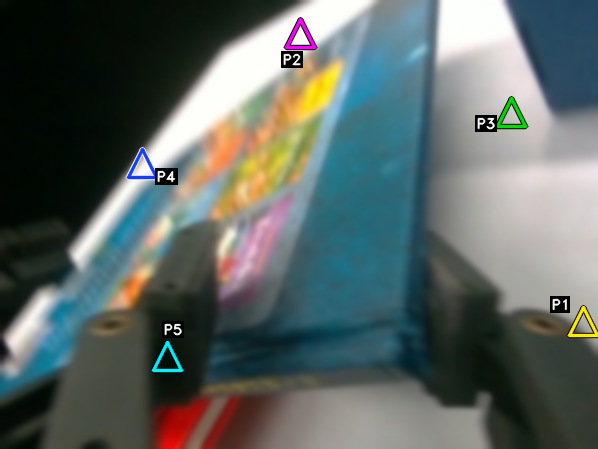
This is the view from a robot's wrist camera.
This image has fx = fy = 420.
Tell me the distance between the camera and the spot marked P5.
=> 7.4cm
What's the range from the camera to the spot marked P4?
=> 49.6cm
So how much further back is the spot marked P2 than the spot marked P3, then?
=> 23.6cm
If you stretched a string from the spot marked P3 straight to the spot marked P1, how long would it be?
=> 9.6cm
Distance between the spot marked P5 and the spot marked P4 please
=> 46.5cm
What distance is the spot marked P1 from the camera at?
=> 11.6cm
